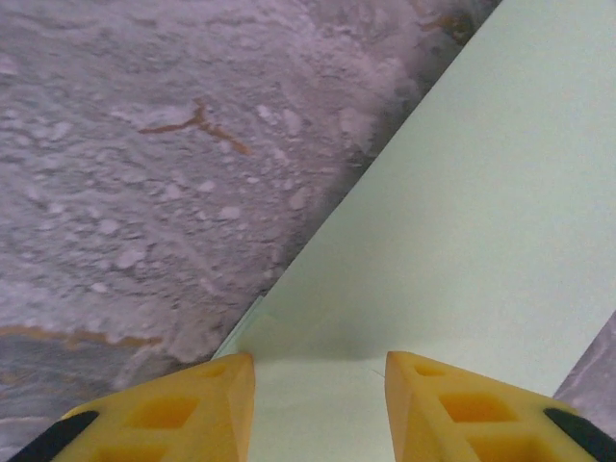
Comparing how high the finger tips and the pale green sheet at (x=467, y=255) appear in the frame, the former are lower.
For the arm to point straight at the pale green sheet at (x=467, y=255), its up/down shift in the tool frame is 22 millimeters up.
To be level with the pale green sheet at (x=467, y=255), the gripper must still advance 20 millimeters.
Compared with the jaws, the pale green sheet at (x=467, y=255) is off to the right.
